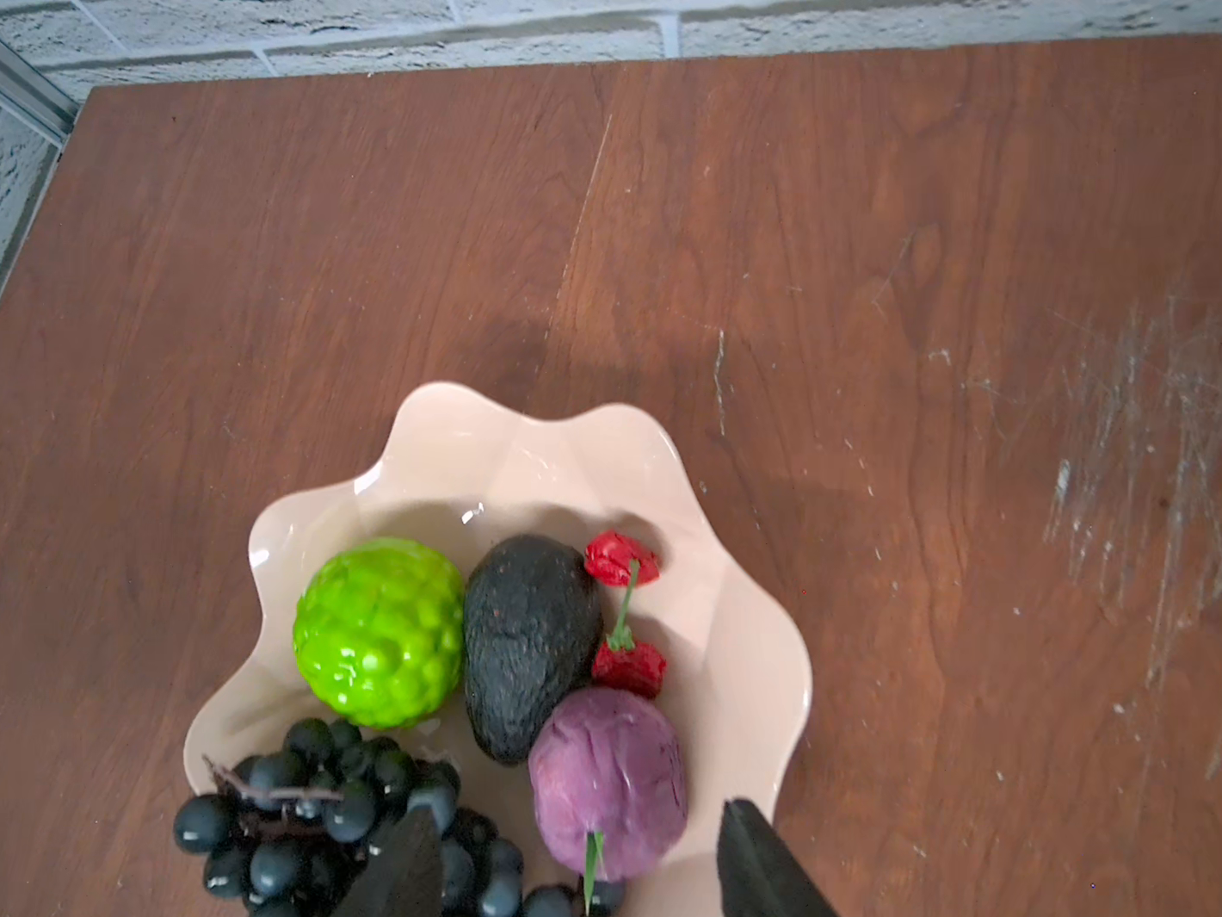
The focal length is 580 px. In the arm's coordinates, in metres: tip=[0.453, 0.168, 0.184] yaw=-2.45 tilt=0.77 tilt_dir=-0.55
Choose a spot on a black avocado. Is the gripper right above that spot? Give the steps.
Black avocado: at (528, 644)
Going straight down, the gripper lands at: (681, 737)
Error right in the picture ≈ -0.056 m
Error up in the picture ≈ 0.032 m
Picture right, in the arm's axes = (cos(yaw), sin(yaw)) = (cos(-2.45), sin(-2.45)) = (-0.770, -0.638)
Picture up, in the arm's axes = (-sin(yaw), cos(yaw)) = (0.638, -0.770)
Move = error right × picture right + error up × picture up = -0.056 × (-0.770, -0.638) + 0.032 × (0.638, -0.770) = (0.064, 0.011) m
Goal = tip + move = (0.453, 0.168) + (0.064, 0.011) = (0.517, 0.179) m
Distance to move = √(0.064² + 0.011²) = 0.065 m
Lined up (within 0.02 m)? 0.065 ≥ 0.02, so no
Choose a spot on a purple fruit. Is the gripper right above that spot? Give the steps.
Purple fruit: at (606, 777)
Going straight down, the gripper lands at: (681, 737)
Error right in the picture ≈ -0.022 m
Error up in the picture ≈ -0.009 m
Picture right, in the arm's axes = (cos(yaw), sin(yaw)) = (cos(-2.45), sin(-2.45)) = (-0.770, -0.638)
Picture up, in the arm's axes = (-sin(yaw), cos(yaw)) = (0.638, -0.770)
Move = error right × picture right + error up × picture up = -0.022 × (-0.770, -0.638) + (-0.009) × (0.638, -0.770) = (0.011, 0.021) m
Goal = tip + move = (0.453, 0.168) + (0.011, 0.021) = (0.464, 0.189) m
Distance to move = √(0.011² + 0.021²) = 0.024 m
Lined up (within 0.02 m)? 0.024 ≥ 0.02, so no
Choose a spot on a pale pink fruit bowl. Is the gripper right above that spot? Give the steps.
Pale pink fruit bowl: at (502, 420)
Going straight down, the gripper lands at: (681, 737)
Error right in the picture ≈ -0.070 m
Error up in the picture ≈ 0.121 m
Picture right, in the arm's axes = (cos(yaw), sin(yaw)) = (cos(-2.45), sin(-2.45)) = (-0.770, -0.638)
Picture up, in the arm's axes = (-sin(yaw), cos(yaw)) = (0.638, -0.770)
Move = error right × picture right + error up × picture up = -0.070 × (-0.770, -0.638) + 0.121 × (0.638, -0.770) = (0.131, -0.049) m
Goal = tip + move = (0.453, 0.168) + (0.131, -0.049) = (0.584, 0.119) m
Distance to move = √(0.131² + (-0.049)²) = 0.140 m
Lined up (within 0.02 m)? 0.140 ≥ 0.02, so no
